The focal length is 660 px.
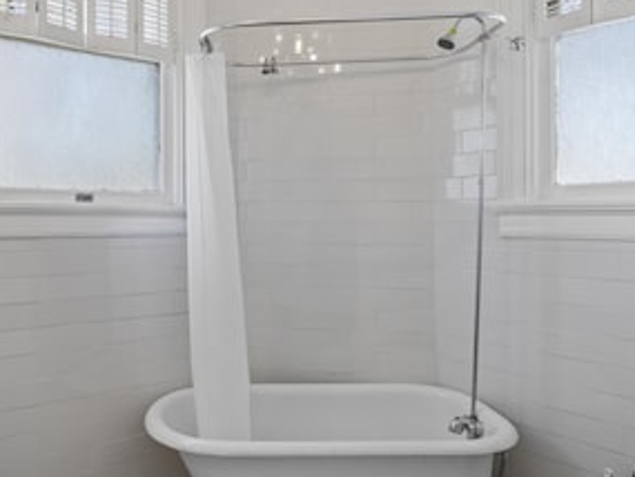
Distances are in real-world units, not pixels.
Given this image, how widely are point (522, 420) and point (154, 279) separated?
4.98 ft

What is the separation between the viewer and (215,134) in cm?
248

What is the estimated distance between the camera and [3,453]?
230cm

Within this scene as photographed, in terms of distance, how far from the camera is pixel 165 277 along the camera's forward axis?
2.76 m

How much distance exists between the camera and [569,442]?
263 cm

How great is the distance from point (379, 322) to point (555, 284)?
698 millimetres

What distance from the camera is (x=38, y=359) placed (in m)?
2.38

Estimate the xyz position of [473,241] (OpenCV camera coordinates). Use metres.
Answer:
(0.60, 0.00, 2.81)

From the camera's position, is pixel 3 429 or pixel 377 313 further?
pixel 377 313

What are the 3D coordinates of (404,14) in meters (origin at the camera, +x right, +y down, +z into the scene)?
(0.35, -0.94, 2.76)

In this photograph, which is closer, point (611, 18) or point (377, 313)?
point (611, 18)

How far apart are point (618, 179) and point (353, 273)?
1038 millimetres

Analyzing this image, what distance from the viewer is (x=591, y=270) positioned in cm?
252

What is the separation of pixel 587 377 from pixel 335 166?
3.88ft

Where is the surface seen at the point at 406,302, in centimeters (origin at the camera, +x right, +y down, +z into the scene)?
(35, 25, 293)

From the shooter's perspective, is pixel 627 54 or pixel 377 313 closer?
pixel 627 54

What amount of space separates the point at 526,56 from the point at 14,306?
216cm

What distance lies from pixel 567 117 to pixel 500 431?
1168 millimetres

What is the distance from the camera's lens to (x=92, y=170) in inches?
103

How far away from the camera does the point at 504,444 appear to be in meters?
2.31

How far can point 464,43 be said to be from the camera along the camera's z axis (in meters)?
2.68
